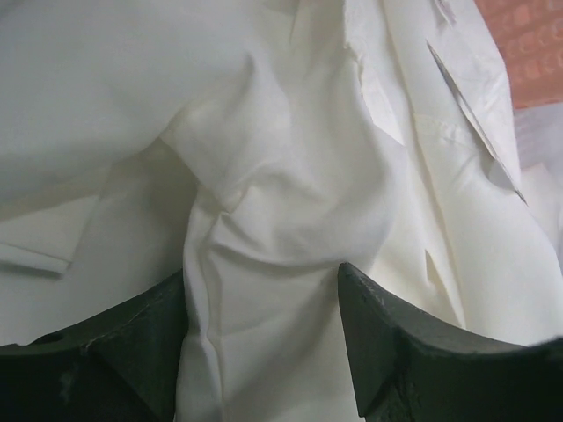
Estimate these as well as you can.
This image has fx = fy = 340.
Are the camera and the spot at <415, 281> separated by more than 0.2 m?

no

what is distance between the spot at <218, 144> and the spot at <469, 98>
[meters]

roughly 0.173 m

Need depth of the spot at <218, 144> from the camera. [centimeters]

roughly 11.6 cm

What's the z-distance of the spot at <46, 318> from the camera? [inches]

roughly 4.7 in

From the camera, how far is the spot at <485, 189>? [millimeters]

roughly 152 mm

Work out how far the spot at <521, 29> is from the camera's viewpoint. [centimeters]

roughly 28.1 cm

